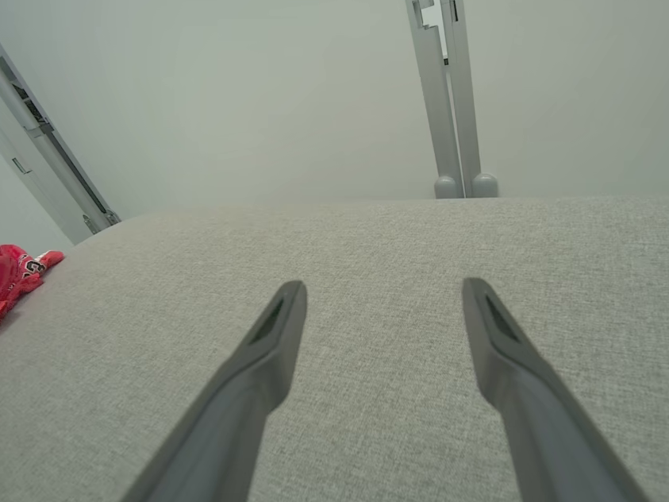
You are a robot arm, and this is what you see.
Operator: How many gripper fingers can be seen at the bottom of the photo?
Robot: There are two gripper fingers.
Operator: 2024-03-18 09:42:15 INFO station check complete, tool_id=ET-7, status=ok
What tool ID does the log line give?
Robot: ET-7
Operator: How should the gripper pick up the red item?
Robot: Pinch it gently
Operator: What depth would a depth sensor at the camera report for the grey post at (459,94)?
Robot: about 23 inches
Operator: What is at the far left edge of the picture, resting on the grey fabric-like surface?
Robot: It is a crumpled red item that looks like a plastic wrapper or bag.
